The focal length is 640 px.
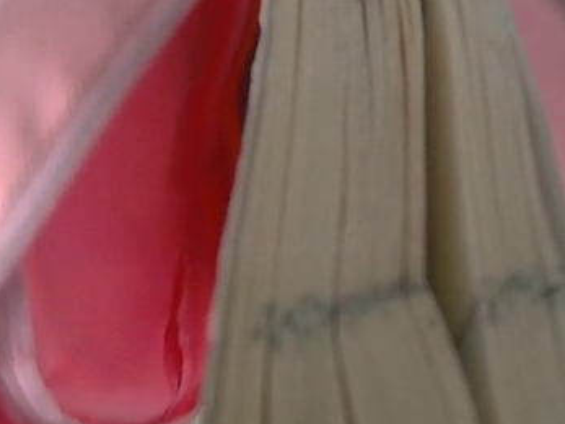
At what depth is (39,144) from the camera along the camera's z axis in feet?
0.563

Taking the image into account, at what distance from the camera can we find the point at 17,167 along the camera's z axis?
0.175 m

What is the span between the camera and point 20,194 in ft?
0.582

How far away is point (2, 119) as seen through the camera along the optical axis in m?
0.174

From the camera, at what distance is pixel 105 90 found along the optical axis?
16.5cm

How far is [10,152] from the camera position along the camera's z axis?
17.5cm

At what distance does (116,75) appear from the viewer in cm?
16.4
